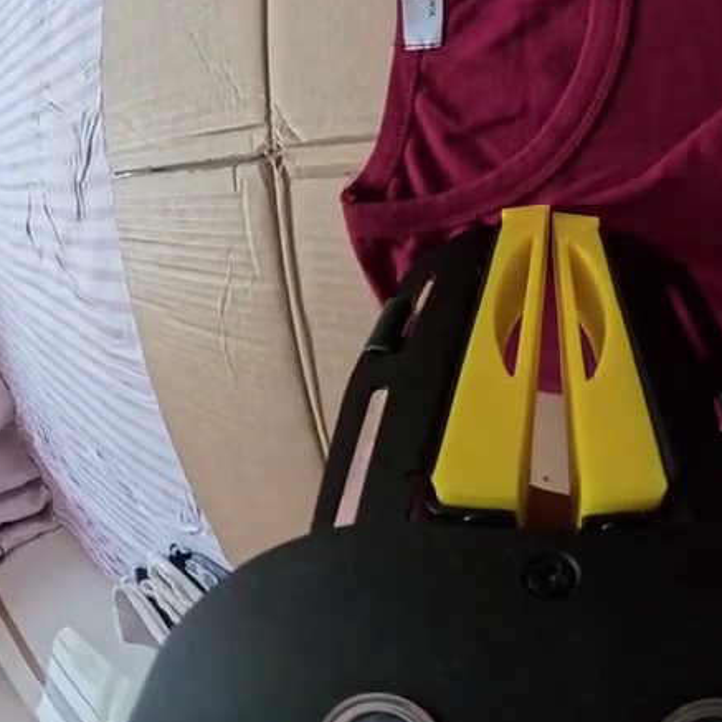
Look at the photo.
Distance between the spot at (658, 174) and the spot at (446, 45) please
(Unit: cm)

15.2 centimeters

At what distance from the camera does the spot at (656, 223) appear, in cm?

20.6 centimeters

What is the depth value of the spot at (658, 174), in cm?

19.1 centimeters

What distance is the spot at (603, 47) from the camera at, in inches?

7.0 inches

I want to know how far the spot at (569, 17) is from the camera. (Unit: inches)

7.3 inches

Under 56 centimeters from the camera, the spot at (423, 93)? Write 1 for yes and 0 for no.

1

